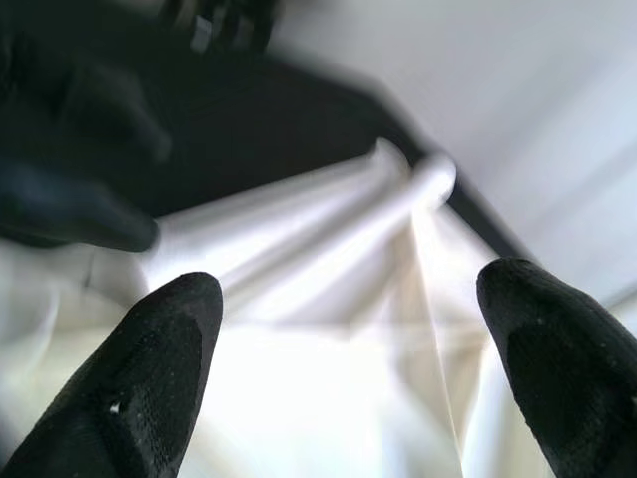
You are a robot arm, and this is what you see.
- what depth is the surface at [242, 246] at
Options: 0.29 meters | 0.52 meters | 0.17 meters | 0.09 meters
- 0.29 meters
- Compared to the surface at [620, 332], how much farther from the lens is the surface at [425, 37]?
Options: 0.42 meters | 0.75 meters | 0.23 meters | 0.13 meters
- 0.75 meters
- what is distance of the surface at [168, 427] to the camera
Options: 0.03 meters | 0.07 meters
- 0.07 meters
